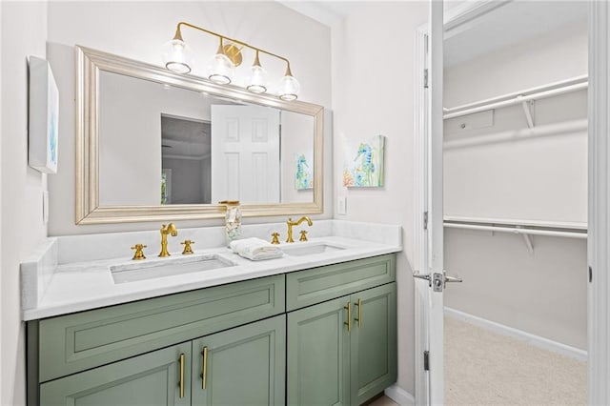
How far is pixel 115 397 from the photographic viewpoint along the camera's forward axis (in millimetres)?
991

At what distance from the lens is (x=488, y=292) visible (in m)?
2.89

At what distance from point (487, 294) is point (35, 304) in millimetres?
3195

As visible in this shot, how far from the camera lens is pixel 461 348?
2.55 m

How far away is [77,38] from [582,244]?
333 cm

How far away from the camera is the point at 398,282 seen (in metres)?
1.87

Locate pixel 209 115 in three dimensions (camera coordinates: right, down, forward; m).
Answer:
(-0.55, -0.50, 1.82)

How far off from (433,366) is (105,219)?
1.53 metres

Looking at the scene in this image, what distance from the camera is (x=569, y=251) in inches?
93.4

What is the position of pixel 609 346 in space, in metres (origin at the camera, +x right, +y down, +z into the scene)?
(0.64, 0.30, 0.66)

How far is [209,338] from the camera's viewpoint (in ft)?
3.82

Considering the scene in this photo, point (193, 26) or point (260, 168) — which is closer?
point (193, 26)

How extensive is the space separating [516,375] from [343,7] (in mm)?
2774

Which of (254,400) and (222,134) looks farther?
(222,134)

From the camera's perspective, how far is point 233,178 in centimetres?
192

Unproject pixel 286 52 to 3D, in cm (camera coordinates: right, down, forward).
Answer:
(-13, -101, 214)

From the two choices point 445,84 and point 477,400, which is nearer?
point 477,400

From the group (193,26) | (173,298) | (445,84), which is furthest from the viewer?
(445,84)

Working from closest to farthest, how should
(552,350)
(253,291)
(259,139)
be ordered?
(253,291) < (259,139) < (552,350)

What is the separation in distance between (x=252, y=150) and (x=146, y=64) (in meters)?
0.71

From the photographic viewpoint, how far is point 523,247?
8.67ft

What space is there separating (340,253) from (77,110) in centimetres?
139

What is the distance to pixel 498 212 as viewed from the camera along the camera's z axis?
277cm
